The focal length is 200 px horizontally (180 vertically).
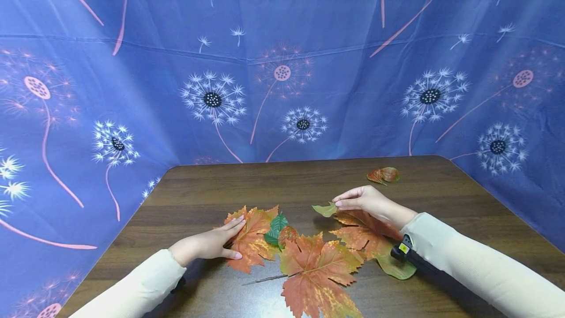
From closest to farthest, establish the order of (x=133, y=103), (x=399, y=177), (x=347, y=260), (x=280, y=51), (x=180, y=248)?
(x=180, y=248) < (x=347, y=260) < (x=280, y=51) < (x=133, y=103) < (x=399, y=177)

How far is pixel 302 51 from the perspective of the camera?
19.18 inches

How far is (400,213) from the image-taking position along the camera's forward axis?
390 millimetres

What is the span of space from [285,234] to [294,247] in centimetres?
3.6

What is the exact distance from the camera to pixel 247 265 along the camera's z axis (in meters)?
0.44

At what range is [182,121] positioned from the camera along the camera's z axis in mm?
636

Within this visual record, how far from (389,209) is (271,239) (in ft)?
0.88

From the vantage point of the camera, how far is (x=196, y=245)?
0.39m

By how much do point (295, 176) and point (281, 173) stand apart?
50mm

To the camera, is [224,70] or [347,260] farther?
[224,70]

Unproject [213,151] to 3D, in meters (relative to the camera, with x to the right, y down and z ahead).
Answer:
(-0.230, -0.031, 0.734)

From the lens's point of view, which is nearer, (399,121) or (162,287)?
(162,287)

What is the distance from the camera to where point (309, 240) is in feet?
1.56

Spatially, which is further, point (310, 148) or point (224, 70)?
point (310, 148)

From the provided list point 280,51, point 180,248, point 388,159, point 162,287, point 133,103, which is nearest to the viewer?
point 162,287

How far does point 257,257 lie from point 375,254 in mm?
254

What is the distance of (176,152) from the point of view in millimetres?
740

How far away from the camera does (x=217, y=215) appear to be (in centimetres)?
56.2

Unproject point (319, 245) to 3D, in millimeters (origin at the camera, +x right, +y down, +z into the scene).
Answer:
(96, 217, 464)

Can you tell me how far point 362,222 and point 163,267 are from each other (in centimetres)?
43.3

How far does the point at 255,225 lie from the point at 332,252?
7.68 inches

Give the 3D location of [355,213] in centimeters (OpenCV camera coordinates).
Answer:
(20.6, 15.6, 53.7)

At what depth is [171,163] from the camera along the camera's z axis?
2.477ft
